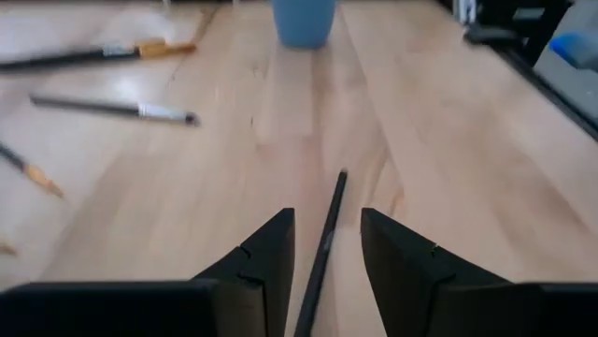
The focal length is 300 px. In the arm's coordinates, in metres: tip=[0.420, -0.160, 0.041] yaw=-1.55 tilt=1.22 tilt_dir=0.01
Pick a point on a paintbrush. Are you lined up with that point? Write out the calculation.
Paintbrush: pixel (32, 171)
Going straight down, the gripper lands at: (321, 285)
Gap right in the picture ≈ -0.182 m
Gap up in the picture ≈ 0.075 m
Picture right, in the arm's axes = (cos(yaw), sin(yaw)) = (cos(-1.55), sin(-1.55)) = (0.021, -1.000)
Picture up, in the arm's axes = (-sin(yaw), cos(yaw)) = (1.000, 0.021)
Move = gap right × picture right + gap up × picture up = -0.182 × (0.021, -1.000) + 0.075 × (1.000, 0.021) = (0.071, 0.184) m
Target = tip + move = (0.420, -0.160) + (0.071, 0.184) = (0.491, 0.024) m
Length of the move = √(0.071² + 0.184²) = 0.197 m
Lined up (within 0.02 m)? 0.197 ≥ 0.02, so no
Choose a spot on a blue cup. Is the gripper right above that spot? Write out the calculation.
Blue cup: pixel (304, 17)
Going straight down, the gripper lands at: (321, 285)
Gap right in the picture ≈ -0.008 m
Gap up in the picture ≈ 0.259 m
Picture right, in the arm's axes = (cos(yaw), sin(yaw)) = (cos(-1.55), sin(-1.55)) = (0.021, -1.000)
Picture up, in the arm's axes = (-sin(yaw), cos(yaw)) = (1.000, 0.021)
Move = gap right × picture right + gap up × picture up = -0.008 × (0.021, -1.000) + 0.259 × (1.000, 0.021) = (0.259, 0.013) m
Target = tip + move = (0.420, -0.160) + (0.259, 0.013) = (0.679, -0.147) m
Length of the move = √(0.259² + 0.013²) = 0.259 m
Lined up (within 0.02 m)? 0.259 ≥ 0.02, so no
